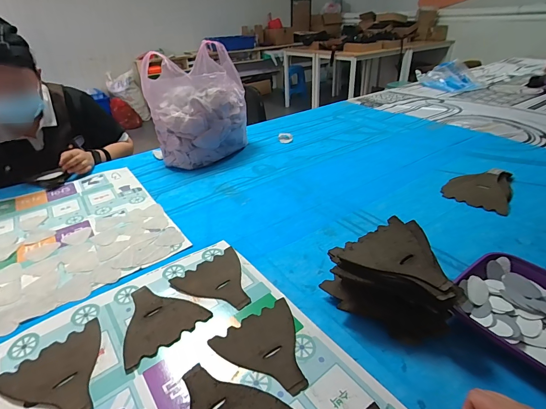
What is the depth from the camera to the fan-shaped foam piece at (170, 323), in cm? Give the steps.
Edges: (124, 368), (211, 311)
Physical size parallel to the image plane ≈ 16.3 cm
Size in pixels = √((211 − 124)² + (368 − 311)²) = 104 px
Focal length ≈ 320 px
Depth = focal length × physical size / size in pixels = 320 × 16.3 / 104 = 50.2 cm
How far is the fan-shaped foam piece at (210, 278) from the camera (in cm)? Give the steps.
Edges: (172, 287), (236, 252)
Physical size parallel to the image plane ≈ 12.8 cm
Size in pixels = √((236 − 172)² + (287 − 252)²) = 73 px
Depth = focal length × physical size / size in pixels = 320 × 12.8 / 73 = 56.1 cm
